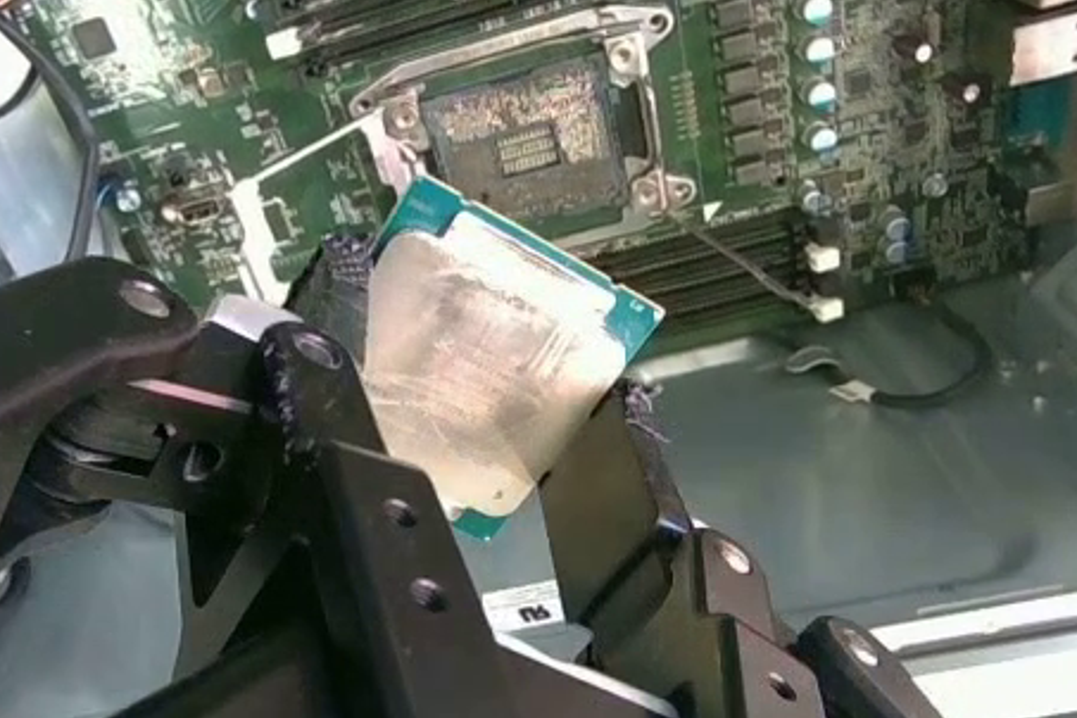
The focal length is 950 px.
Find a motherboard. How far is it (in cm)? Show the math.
Pixel: (745, 77)
Edges: (89, 98), (1071, 98)
Size in pixels = 1071 − 89 = 982 px
Actual size ≈ 30.4 cm
Depth = focal length × actual size ÷ size in pixels = 950 × 30.4 ÷ 982 = 29.4 cm
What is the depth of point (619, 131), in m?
0.302
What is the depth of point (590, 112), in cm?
29.9
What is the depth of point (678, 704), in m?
0.096
